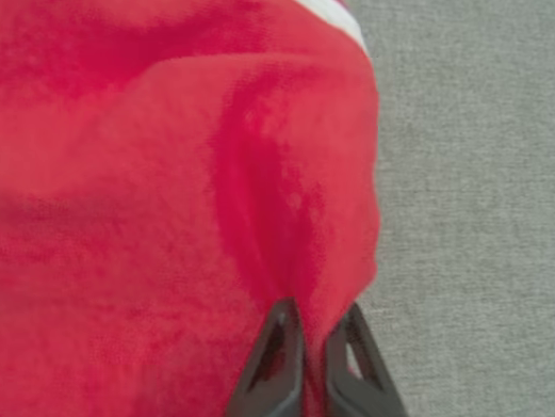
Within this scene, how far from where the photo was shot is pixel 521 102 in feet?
0.589

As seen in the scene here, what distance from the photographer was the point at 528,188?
0.556ft

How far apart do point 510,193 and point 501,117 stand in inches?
1.03

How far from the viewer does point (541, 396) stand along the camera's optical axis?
0.149 metres

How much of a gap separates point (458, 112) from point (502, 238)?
43 millimetres

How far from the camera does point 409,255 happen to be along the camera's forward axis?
0.497 ft

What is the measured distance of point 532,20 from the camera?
7.59 inches

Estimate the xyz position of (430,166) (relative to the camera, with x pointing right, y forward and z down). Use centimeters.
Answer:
(4.7, 16.3, -1.2)

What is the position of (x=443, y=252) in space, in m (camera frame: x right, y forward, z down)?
(0.050, 0.155, 0.013)

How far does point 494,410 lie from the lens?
0.472 feet

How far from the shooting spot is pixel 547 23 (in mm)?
194

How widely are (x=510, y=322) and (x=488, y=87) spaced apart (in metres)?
0.078

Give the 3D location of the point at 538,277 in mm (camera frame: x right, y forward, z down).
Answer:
(82, 160, 22)

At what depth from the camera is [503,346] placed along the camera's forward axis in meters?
0.150

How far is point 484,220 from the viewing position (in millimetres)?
162
